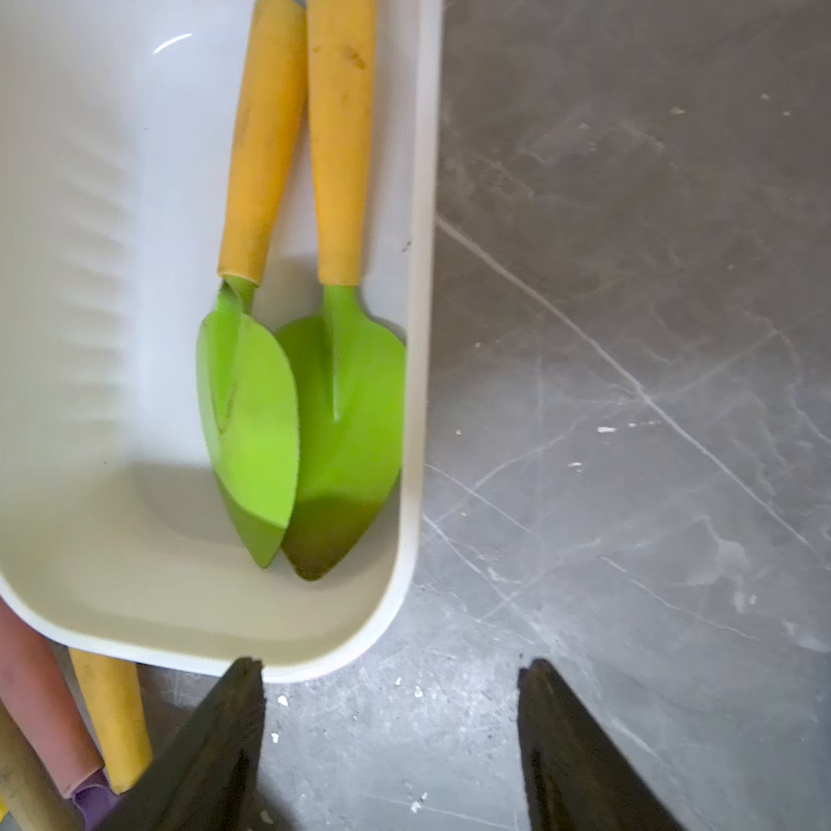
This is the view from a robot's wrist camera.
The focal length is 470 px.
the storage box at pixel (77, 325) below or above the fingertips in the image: above
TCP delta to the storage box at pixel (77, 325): 0.128 meters to the left / 0.034 meters up / 0.126 meters forward
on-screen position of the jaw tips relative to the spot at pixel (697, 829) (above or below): above
